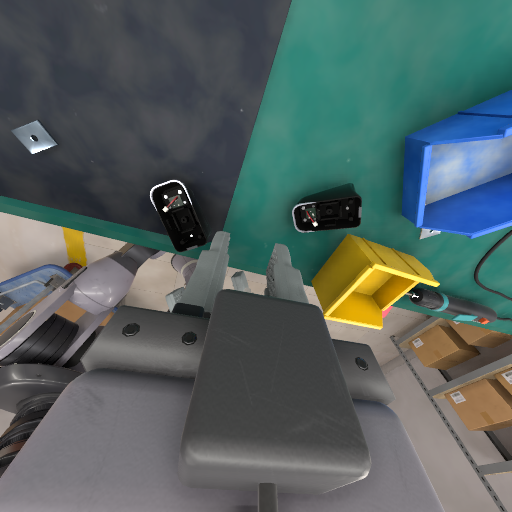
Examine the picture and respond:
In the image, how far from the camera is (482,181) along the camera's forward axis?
23.3 centimetres

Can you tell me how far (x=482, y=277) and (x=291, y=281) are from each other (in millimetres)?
440

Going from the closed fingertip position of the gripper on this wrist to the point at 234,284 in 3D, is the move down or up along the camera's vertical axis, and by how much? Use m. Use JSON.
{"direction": "down", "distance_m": 0.033}

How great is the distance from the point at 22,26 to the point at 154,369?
9.67 inches

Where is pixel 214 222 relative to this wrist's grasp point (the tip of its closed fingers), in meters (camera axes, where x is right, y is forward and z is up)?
(-0.045, 0.083, 0.038)

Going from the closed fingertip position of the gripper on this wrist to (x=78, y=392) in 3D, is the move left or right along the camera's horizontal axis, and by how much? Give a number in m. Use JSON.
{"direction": "left", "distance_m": 0.036}

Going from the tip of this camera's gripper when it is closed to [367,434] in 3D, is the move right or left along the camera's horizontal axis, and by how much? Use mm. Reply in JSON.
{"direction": "right", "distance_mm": 35}

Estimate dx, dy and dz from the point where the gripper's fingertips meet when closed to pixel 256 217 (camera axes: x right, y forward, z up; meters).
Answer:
(0.006, 0.085, 0.044)

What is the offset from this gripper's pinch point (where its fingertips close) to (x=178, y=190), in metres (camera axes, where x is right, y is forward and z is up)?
(-0.074, 0.045, 0.064)

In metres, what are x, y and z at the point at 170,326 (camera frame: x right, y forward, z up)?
(-0.028, 0.066, -0.023)

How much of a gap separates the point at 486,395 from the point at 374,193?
2.10 m

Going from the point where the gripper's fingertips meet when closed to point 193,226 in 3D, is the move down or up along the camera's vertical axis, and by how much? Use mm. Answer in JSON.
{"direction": "up", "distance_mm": 30}

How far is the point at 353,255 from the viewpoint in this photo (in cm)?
24.7

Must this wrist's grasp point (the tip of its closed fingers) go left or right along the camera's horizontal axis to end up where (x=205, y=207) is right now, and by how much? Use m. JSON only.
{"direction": "left", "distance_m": 0.052}

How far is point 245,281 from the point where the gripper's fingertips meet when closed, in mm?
72

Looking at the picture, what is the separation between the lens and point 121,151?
188 millimetres

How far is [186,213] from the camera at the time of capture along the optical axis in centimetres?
21.7

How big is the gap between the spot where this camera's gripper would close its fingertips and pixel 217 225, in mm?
101

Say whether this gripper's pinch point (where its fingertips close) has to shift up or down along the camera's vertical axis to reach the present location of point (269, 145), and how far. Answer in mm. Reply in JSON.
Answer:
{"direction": "up", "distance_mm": 106}

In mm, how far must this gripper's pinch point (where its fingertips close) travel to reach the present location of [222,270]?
50
